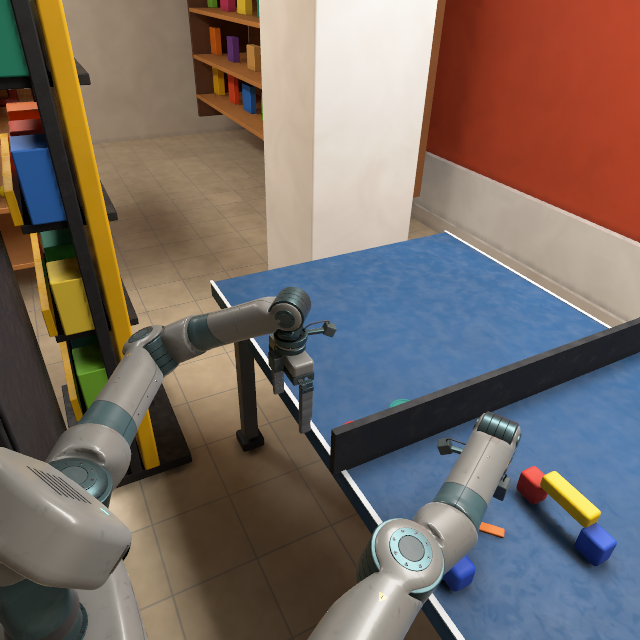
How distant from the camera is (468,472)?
0.823 metres

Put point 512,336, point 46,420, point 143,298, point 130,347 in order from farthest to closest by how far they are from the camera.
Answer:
point 143,298
point 512,336
point 46,420
point 130,347

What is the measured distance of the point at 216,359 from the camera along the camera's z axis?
281.4 centimetres

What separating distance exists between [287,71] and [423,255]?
107.4 cm

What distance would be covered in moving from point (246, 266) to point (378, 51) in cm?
180.9

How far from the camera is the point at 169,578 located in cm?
179.7

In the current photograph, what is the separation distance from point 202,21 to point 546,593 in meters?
6.012

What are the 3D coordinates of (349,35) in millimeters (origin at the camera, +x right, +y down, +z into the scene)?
(122, -1180, 2178)

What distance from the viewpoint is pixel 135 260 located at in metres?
3.745

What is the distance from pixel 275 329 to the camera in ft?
3.374

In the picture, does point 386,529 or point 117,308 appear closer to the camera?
point 386,529

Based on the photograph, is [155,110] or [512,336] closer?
[512,336]

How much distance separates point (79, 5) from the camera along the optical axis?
5.468m

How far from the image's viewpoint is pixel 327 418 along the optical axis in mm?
1357

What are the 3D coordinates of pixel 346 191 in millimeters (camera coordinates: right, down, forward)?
(129, -626, 2558)

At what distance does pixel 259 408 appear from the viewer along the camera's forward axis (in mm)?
2506

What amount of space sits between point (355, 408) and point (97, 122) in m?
5.965

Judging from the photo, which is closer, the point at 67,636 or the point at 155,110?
the point at 67,636

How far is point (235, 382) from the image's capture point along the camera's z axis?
266.0cm

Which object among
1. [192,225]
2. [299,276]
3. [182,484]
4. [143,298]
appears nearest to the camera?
[299,276]

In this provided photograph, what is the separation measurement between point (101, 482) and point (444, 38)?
3997 mm

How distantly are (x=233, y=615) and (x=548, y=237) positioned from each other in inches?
110.76

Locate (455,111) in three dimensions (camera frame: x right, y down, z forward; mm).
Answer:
(1002, -1541, 3882)
